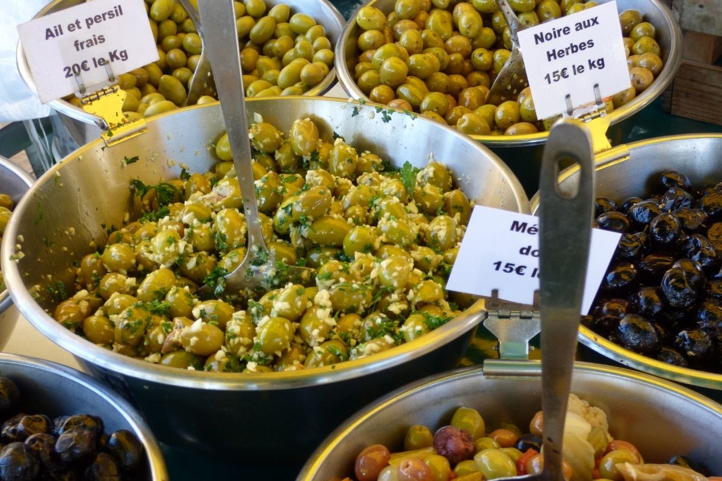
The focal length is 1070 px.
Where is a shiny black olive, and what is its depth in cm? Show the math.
Location: (83, 423)
Edges: (62, 423), (101, 423)
Apparent size = 101 - 62 = 39 px
True size ≈ 2.4 cm
Depth = focal length × true size / apparent size = 1070 × 2.4 / 39 = 65.8 cm
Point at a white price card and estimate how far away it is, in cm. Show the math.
Location: (517, 257)
Edges: (458, 254), (607, 261)
Apparent size = √((607 - 458)² + (261 - 254)²) = 149 px
True size ≈ 8.7 cm
Depth = focal length × true size / apparent size = 1070 × 8.7 / 149 = 62.5 cm
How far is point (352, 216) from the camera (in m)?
0.816
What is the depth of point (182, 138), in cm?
91.0
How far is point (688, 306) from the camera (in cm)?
73.9
